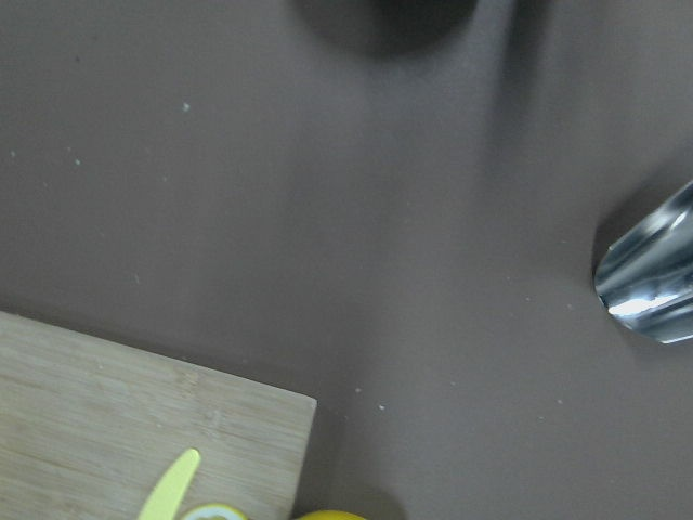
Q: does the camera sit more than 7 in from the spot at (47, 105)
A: Yes
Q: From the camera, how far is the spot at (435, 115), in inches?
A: About 13.5 in.
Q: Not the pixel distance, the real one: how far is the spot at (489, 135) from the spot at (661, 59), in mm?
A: Somewhere around 123 mm.
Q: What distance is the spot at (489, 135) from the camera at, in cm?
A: Looks like 33.9 cm.
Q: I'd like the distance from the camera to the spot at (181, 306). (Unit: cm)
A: The camera is 35.5 cm from the spot at (181, 306).
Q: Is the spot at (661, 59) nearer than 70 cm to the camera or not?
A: Yes
